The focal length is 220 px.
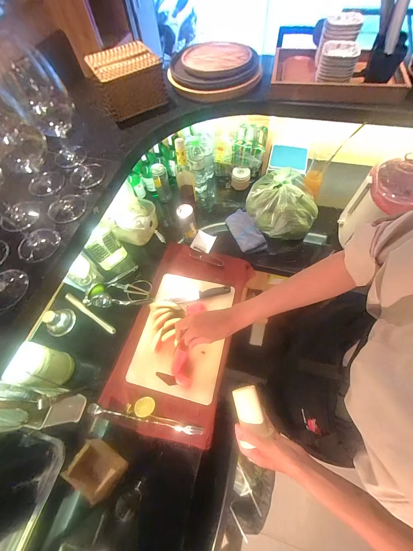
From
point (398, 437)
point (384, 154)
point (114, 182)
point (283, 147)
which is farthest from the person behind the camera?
point (283, 147)

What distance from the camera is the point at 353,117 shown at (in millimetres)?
598

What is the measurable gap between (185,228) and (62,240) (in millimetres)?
678

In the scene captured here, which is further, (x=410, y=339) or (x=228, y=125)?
(x=228, y=125)

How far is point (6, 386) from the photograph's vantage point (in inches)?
19.86

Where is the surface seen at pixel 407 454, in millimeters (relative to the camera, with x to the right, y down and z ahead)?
(212, 190, 237)

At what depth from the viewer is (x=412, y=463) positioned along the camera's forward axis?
0.761ft

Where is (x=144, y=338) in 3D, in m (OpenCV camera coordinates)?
(-0.179, 0.182, 0.646)

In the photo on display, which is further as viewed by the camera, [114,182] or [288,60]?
[288,60]

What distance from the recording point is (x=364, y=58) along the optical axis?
1.977 ft

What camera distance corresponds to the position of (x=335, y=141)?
75.0cm

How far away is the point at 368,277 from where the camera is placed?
1.192ft

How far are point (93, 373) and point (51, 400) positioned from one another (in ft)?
0.82

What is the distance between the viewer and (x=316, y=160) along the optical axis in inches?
36.25

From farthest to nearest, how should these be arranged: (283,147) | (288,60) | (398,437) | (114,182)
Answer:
(283,147)
(288,60)
(114,182)
(398,437)

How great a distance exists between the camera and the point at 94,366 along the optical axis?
0.71m

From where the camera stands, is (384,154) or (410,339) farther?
(384,154)

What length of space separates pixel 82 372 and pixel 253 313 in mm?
574

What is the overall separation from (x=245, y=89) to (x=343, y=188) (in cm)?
63.0

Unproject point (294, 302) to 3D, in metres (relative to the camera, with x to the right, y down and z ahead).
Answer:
(0.170, 0.052, 0.433)

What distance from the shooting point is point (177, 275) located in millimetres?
766

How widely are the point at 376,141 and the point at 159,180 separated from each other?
0.77 metres

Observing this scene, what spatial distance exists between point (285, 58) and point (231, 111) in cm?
23.1
